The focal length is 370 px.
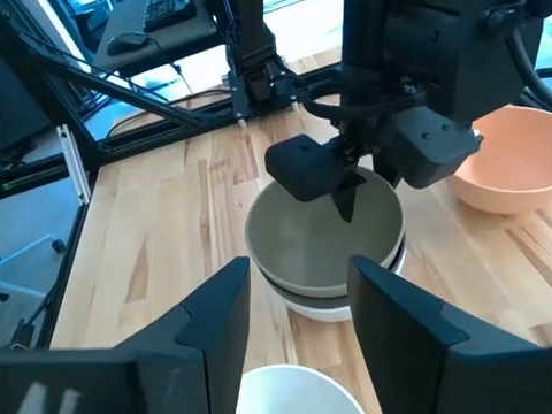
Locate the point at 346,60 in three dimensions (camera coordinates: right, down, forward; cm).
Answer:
(5.2, -10.9, 27.8)

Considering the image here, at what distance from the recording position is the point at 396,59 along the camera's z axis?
9.19 inches

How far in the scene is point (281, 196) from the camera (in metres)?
0.370

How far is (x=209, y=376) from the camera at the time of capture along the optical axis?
0.061 meters

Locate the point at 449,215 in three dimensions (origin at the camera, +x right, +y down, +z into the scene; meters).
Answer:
(0.217, 0.011, 0.473)

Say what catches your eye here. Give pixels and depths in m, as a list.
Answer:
- peach-orange bowl [520, 155]: 0.470 m

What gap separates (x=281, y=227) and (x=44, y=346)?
1.210 ft

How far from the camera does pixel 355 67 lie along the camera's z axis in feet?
0.897

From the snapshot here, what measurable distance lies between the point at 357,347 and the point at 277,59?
0.547 meters

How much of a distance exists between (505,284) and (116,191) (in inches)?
24.50

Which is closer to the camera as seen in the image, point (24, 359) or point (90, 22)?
point (24, 359)

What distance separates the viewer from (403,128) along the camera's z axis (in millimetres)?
271

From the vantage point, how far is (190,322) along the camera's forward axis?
0.067 metres

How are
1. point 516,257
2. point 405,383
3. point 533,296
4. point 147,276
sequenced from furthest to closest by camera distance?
1. point 147,276
2. point 516,257
3. point 533,296
4. point 405,383

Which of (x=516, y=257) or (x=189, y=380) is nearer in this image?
(x=189, y=380)

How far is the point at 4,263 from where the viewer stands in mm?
1781

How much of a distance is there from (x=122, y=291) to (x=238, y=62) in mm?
422

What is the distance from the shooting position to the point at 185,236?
56.0 centimetres
